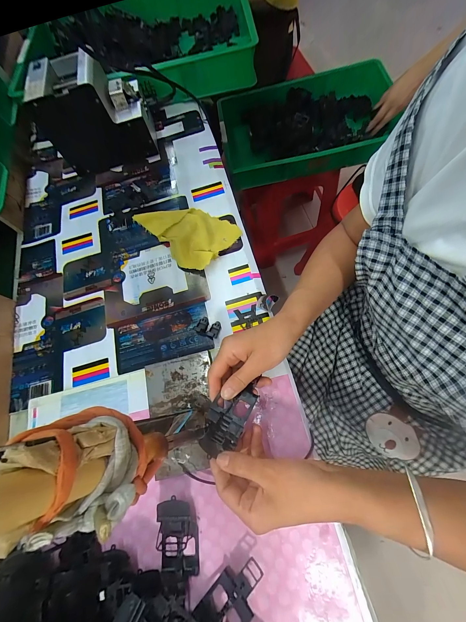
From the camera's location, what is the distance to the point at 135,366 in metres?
0.38

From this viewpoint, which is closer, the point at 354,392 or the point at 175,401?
the point at 175,401

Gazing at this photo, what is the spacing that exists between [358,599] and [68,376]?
46.5cm

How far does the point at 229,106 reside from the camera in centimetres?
73.9

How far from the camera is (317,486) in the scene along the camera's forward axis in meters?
0.23

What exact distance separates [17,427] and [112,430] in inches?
14.42

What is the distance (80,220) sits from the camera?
48.6cm

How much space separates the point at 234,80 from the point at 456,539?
30.47 inches

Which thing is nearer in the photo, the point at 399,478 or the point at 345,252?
the point at 399,478

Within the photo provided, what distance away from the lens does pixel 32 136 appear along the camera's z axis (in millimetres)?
579

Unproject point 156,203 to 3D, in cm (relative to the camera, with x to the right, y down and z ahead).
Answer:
(-15.1, -21.1, 48.1)

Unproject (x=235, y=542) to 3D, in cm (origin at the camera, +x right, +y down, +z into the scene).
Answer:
(0.3, 27.5, 28.9)

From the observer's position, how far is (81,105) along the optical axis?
40.0 cm

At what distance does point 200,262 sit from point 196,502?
0.35 m

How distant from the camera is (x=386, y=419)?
38.9 centimetres

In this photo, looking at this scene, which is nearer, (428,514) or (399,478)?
(428,514)

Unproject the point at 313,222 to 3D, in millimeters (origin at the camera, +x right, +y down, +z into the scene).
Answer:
(447, -493, 1350)

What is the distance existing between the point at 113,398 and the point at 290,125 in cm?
90.0

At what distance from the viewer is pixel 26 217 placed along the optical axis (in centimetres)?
50.9

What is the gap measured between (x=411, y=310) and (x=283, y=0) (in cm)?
76.0

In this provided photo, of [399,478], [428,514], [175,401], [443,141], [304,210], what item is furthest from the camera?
[304,210]

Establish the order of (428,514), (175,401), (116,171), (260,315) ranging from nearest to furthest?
(428,514) → (175,401) → (260,315) → (116,171)

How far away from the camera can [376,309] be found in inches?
11.53
